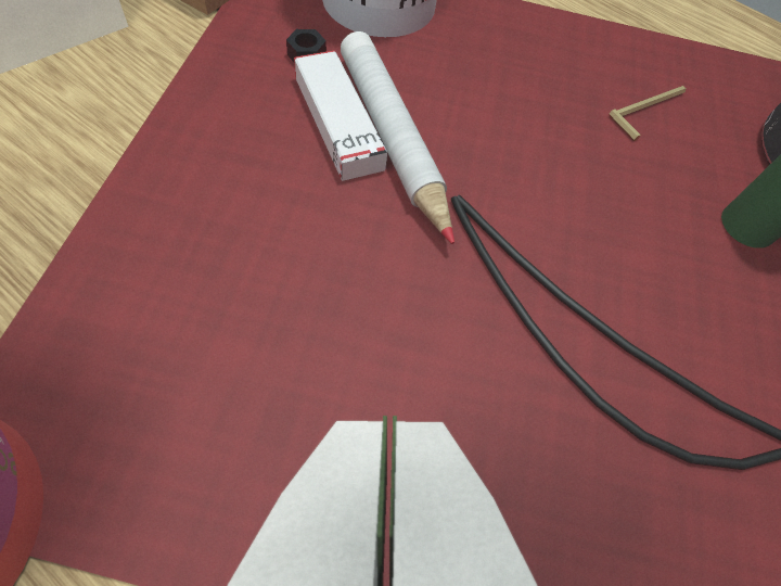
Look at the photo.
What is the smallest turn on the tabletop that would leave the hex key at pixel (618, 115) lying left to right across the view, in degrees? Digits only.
29
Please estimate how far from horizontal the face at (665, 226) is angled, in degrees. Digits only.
0
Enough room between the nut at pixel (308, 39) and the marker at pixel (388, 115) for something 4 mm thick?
yes
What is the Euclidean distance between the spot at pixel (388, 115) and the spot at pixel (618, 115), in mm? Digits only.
113
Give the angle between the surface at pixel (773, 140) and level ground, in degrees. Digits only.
90
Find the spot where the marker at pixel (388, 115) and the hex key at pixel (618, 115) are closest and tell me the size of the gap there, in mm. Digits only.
98
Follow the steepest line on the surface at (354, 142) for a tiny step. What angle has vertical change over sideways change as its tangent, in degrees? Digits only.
0
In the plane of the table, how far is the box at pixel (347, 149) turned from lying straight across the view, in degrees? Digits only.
68
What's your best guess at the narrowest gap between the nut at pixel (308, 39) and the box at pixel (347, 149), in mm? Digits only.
5
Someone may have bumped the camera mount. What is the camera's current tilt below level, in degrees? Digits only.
60
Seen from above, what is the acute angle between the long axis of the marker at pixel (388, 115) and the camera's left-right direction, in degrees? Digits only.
70
